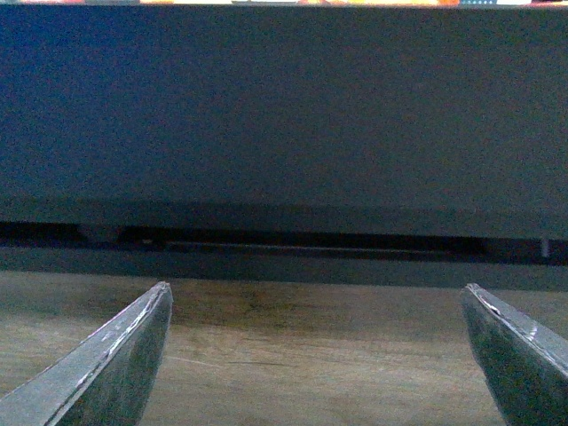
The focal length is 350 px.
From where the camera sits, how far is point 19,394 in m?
0.061

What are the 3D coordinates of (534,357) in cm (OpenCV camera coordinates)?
(5.3, 3.0, 7.4)

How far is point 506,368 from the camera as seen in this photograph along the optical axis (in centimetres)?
8.3

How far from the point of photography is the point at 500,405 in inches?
3.38

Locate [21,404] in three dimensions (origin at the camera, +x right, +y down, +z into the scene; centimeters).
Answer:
(-4.4, 3.1, 5.9)

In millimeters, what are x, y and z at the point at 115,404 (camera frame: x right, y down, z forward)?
(-35, 39, 74)

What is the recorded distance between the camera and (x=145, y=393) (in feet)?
0.285

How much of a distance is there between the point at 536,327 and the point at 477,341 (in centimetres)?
1.8

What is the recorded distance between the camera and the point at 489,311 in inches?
3.45

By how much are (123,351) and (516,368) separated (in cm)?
8.8

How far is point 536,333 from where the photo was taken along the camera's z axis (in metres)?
0.077

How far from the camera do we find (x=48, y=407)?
2.30 inches

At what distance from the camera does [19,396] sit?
61 mm

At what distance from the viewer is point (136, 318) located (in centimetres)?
8.1
